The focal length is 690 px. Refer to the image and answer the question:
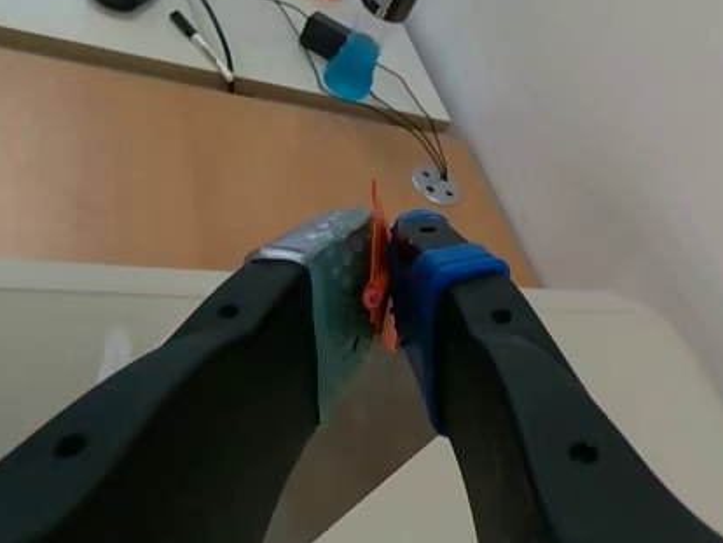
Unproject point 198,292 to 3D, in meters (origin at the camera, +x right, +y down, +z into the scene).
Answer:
(-0.085, 0.010, 0.376)

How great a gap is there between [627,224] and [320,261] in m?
0.723

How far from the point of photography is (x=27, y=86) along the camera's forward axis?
0.738 metres

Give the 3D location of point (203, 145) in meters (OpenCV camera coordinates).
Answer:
(-0.175, -0.142, 0.787)

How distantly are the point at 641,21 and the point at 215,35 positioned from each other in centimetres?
54.6

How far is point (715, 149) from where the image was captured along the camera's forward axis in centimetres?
65.7

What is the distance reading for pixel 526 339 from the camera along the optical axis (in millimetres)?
86

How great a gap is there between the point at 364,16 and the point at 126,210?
0.408 m

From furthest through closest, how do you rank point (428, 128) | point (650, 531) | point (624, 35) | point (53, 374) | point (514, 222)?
1. point (428, 128)
2. point (514, 222)
3. point (624, 35)
4. point (53, 374)
5. point (650, 531)

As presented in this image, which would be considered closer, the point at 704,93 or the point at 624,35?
the point at 704,93

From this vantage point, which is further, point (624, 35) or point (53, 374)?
point (624, 35)

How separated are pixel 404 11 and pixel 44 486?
2.888 feet

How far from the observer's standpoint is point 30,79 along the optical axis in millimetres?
744

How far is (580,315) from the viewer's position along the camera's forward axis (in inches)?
19.56

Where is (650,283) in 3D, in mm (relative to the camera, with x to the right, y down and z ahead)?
(321, 15, 730)

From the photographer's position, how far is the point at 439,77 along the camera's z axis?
43.65 inches

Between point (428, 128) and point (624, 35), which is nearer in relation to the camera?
point (624, 35)

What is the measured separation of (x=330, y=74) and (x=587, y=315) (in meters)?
0.586

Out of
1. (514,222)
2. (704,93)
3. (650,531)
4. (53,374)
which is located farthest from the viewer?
(514,222)

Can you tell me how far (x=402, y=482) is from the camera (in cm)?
35.5

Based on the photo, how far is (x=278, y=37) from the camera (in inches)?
38.68

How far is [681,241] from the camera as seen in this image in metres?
0.695

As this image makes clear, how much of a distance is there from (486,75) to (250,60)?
1.131 feet
